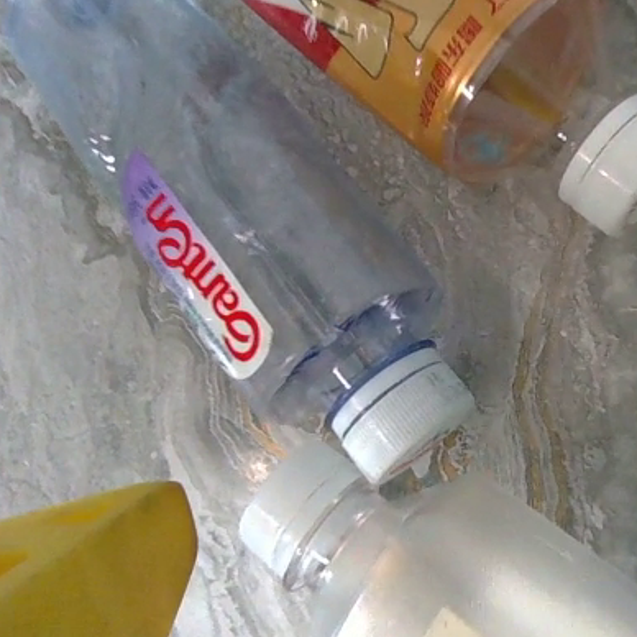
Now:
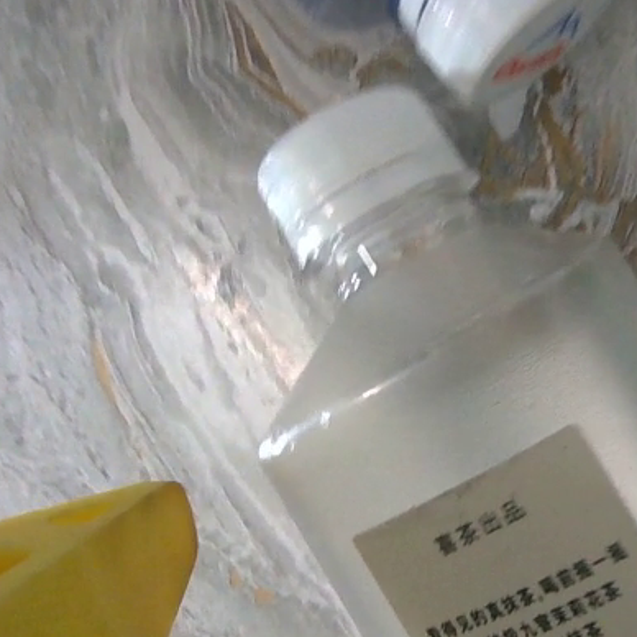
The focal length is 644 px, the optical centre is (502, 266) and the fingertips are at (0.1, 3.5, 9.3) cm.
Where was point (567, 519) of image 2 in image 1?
out of view
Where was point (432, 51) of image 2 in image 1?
[351, 453]
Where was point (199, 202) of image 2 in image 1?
[214, 519]
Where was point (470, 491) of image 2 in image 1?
out of view
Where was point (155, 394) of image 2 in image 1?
out of view
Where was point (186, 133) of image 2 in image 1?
[207, 469]
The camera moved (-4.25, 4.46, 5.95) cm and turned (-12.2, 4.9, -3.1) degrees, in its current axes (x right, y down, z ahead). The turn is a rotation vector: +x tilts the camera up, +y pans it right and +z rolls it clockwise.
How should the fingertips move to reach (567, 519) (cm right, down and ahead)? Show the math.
Match in image 1: out of view, so can't triangulate
Estimated depth ≈ 7.4 cm
Right of the camera = (x − centre x) × depth / focal length = (567 − 502) × 7.4 / 644 = 0.7 cm
Down from the camera = (y − centre y) × depth / focal length = (519 − 266) × 7.4 / 644 = 2.9 cm
From the fingertips = (right, down, depth) − fingertips = (0.7, 2.9, 7.4) − (0.1, 3.5, 9.3) = (0.6, -0.6, -1.9) cm
Between the fingers? maybe
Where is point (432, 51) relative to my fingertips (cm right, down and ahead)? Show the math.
Match in image 1: (351, 453)
Lens distortion: small
Corrected for the turn = (351, 453) rotated by (12.2, -4.9, 3.1) degrees = (292, 304)
Disparity in y = 304 − 51 = 253 px
Pixels from centre = 304 − 266 = 38 px
Depth = (focal length × move down − pixels from centre × move ahead) / disparity = (644 × 4.46 − 38 × 5.95) / 253 = (2872.24 − 226.1) / 253 = 2646.14 / 253 = 10.5 cm
Right of the camera = (x − centre x) × depth / focal length = (432 − 502) × 10.5 / 644 = -1.1 cm
Down from the camera = (y − centre y) × depth / focal length = (51 − 266) × 10.5 / 644 = -3.5 cm
From the fingertips = (right, down, depth) − fingertips = (-1.1, -3.5, 10.5) − (0.1, 3.5, 9.3) = (-1.2, -7.0, 1.2) cm
Between the fingers? no
